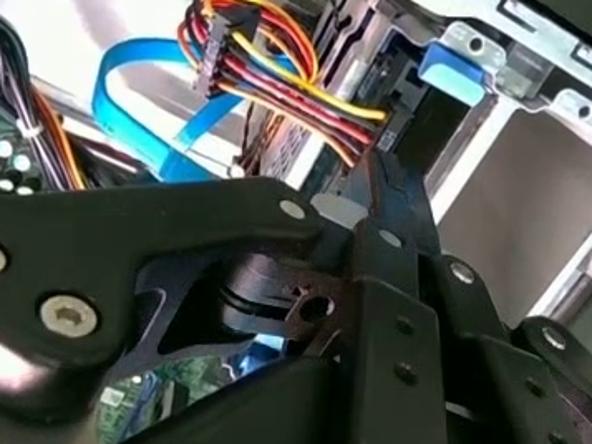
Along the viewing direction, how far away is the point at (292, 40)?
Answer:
I'd say 21.2 centimetres.
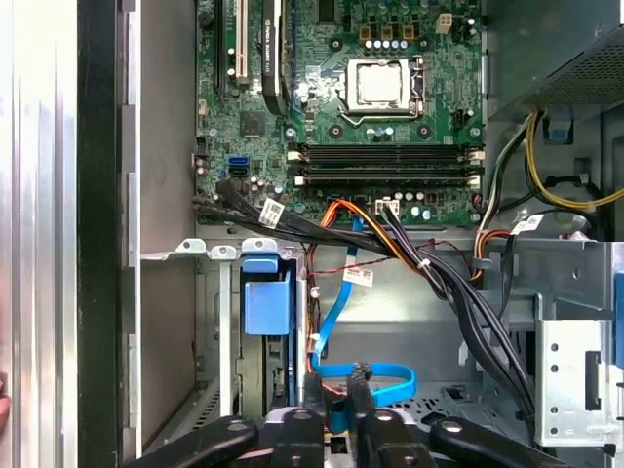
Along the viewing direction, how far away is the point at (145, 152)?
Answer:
I'd say 24.0 centimetres.
